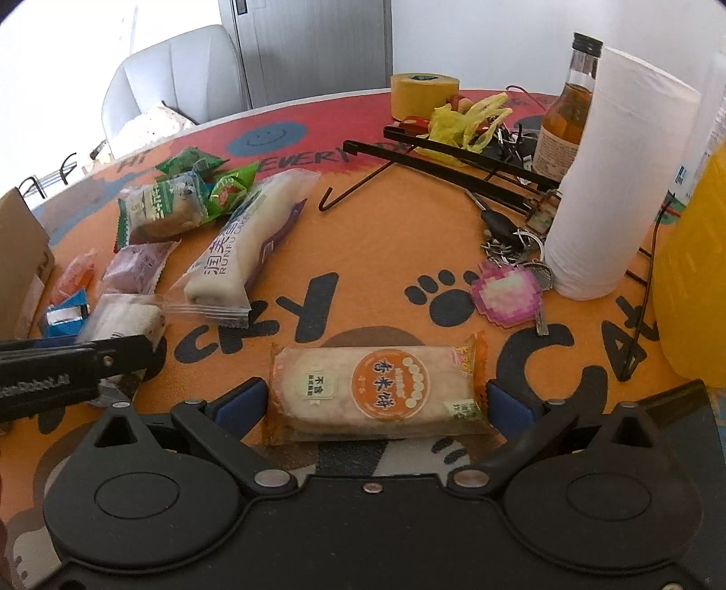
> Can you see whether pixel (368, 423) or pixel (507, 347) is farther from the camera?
Pixel (507, 347)
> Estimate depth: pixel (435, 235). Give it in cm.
22.5 cm
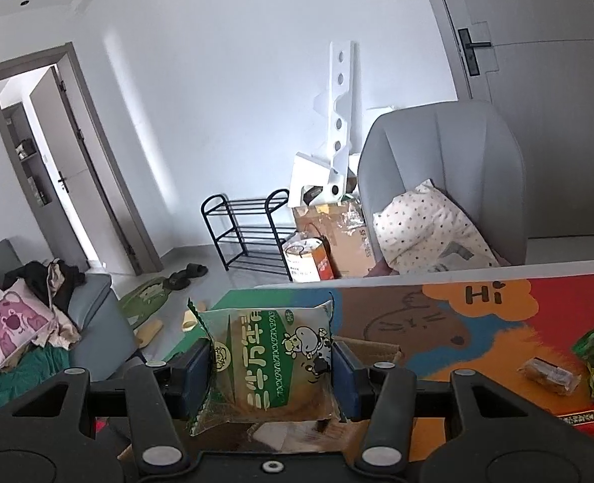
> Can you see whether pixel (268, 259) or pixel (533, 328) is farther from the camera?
Pixel (268, 259)
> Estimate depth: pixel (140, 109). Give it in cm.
250.8 cm
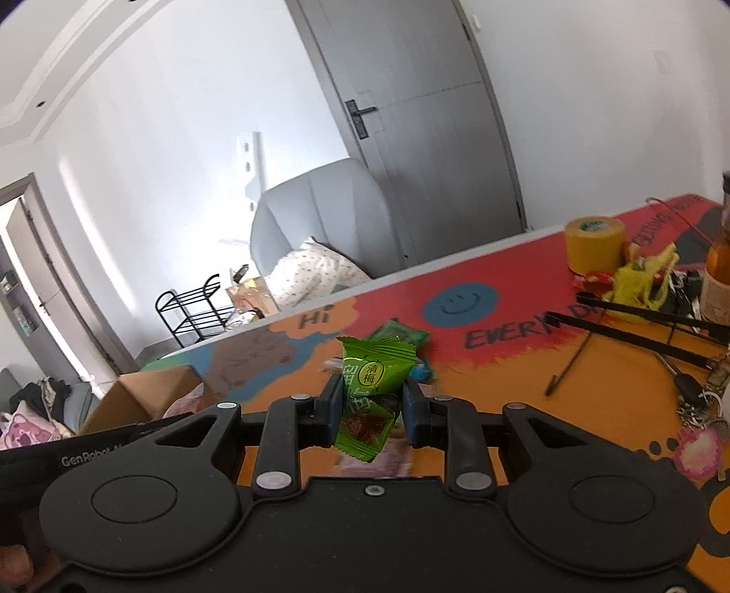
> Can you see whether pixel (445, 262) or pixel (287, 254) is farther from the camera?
Pixel (287, 254)
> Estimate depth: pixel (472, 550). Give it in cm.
3.9 cm
